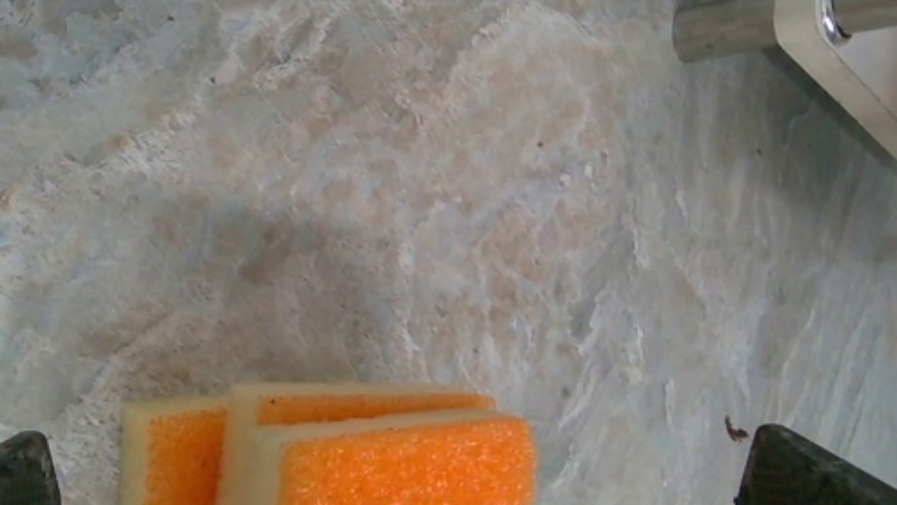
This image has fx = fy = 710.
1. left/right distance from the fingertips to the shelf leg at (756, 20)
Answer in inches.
right: 6.0 in
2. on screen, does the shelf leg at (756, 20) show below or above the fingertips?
above
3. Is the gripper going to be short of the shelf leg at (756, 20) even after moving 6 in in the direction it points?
yes
